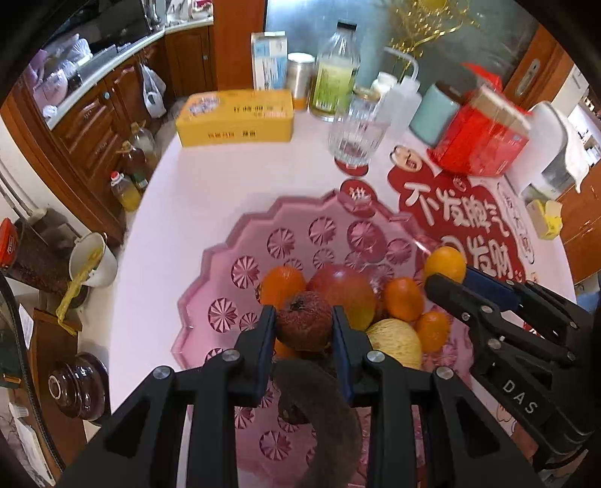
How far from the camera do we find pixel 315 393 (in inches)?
5.20

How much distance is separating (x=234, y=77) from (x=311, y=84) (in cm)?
16.0

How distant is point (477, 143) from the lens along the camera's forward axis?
0.289 meters

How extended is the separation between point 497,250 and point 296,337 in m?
0.427

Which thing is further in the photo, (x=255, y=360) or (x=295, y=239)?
(x=295, y=239)

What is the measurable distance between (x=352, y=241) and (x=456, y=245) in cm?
20.0

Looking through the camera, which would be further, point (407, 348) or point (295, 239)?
point (295, 239)

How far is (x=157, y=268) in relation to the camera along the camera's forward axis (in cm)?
23.3

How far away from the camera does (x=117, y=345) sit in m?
0.188

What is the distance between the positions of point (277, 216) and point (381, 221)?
0.340 ft

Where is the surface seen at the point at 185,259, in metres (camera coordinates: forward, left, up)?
(0.242, 0.129, -0.005)

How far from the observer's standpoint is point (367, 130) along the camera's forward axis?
275 millimetres

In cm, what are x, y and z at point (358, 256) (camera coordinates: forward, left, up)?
(23.8, -6.3, -0.2)

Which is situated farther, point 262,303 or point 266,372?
point 262,303

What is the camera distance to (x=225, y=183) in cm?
29.0

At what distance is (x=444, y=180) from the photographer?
0.358 m

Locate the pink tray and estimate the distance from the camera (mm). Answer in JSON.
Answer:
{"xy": [210, 285], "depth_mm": 178}

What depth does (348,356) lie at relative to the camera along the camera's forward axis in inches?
3.25
